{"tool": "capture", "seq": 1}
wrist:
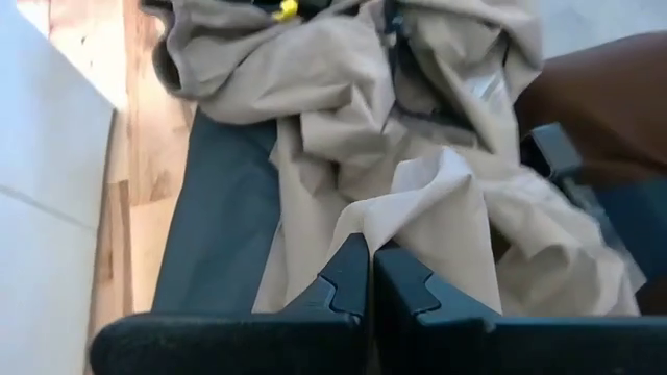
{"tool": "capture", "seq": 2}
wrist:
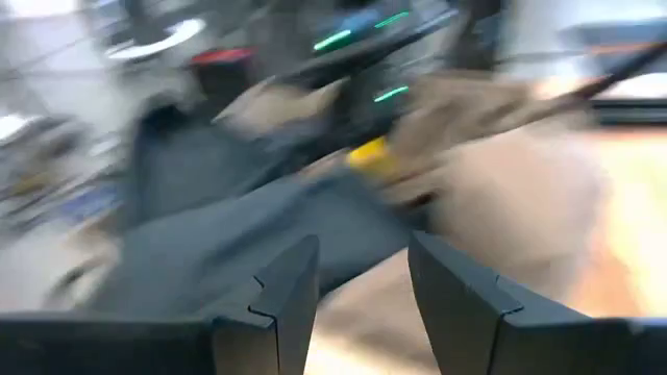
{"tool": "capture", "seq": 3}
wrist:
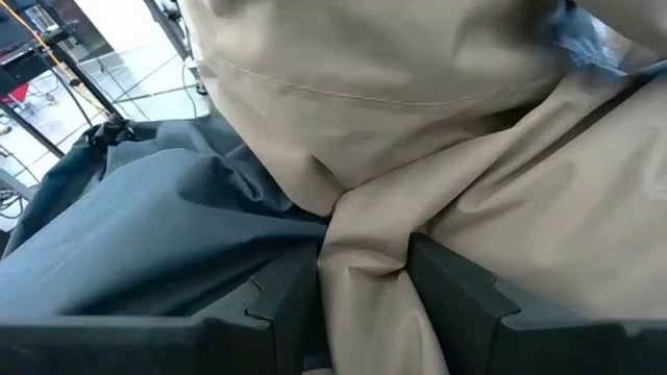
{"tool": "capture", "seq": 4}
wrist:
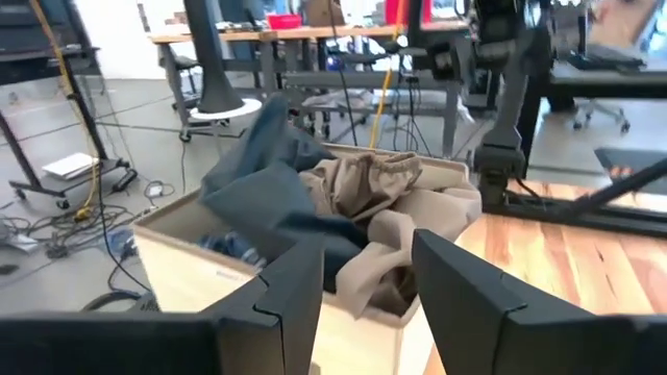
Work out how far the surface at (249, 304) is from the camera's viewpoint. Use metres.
I'd estimate 0.061 m.
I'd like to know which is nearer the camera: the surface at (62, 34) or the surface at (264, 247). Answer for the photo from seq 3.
Looks like the surface at (264, 247).
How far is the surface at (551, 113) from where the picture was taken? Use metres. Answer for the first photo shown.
I'd say 0.540 m.
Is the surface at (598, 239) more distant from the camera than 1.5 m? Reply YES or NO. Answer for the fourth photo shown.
NO
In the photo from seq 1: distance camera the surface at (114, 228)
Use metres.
Maybe 0.313 m.
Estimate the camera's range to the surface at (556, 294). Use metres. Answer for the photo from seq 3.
0.087 m, roughly.
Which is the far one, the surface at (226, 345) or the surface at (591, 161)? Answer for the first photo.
The surface at (591, 161), it's more distant.
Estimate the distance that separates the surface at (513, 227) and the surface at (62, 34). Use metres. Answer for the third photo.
Estimated: 2.919 m.
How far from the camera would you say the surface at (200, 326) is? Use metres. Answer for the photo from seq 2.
Looks like 0.034 m.
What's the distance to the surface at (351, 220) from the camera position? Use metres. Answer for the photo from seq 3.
Looks like 0.101 m.
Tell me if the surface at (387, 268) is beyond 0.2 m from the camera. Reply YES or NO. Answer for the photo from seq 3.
NO
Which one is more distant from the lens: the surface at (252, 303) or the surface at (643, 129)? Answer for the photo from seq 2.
The surface at (643, 129), I'd say.
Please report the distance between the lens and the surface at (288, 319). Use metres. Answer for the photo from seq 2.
Its depth is about 0.064 m.
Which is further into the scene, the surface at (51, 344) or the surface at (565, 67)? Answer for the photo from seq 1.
The surface at (565, 67) sits farther back.
